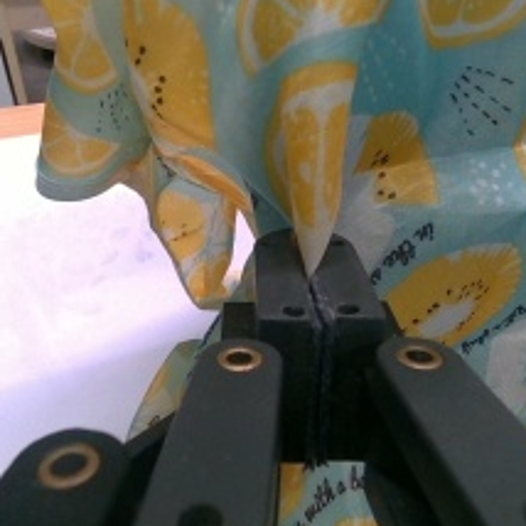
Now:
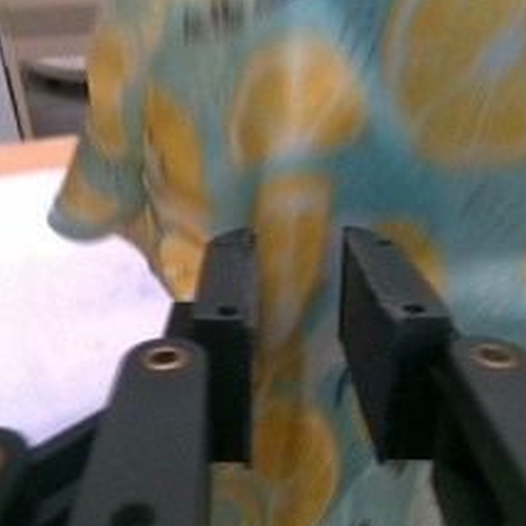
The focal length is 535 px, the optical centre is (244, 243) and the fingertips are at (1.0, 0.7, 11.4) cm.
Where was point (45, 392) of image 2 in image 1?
[38, 358]
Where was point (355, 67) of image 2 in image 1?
out of view
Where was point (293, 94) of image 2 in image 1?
out of view
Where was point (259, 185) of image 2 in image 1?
[281, 87]
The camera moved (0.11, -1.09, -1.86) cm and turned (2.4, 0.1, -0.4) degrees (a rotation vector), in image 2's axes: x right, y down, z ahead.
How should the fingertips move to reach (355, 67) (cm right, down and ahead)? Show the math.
Same point in image 1: out of view, so can't triangulate
Depth ~ 12.6 cm
Right of the camera = (x - centre x) * depth / focal length = (355 - 244) * 12.6 / 535 = 2.6 cm
Down from the camera = (y - centre y) * depth / focal length = (67 - 243) * 12.6 / 535 = -4.1 cm
Offset = (right, down, depth) - fingertips = (2.6, -4.1, 12.6) - (1.0, 0.7, 11.4) = (1.6, -4.8, 1.2) cm
Between the fingers? no
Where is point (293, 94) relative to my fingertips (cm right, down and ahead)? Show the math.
Same point in image 1: out of view, so can't triangulate
Depth ~ 12.4 cm
Right of the camera = (x - centre x) * depth / focal length = (293 - 244) * 12.4 / 535 = 1.1 cm
Down from the camera = (y - centre y) * depth / focal length = (94 - 243) * 12.4 / 535 = -3.5 cm
Offset = (right, down, depth) - fingertips = (1.1, -3.5, 12.4) - (1.0, 0.7, 11.4) = (0.1, -4.2, 1.0) cm
Between the fingers? no
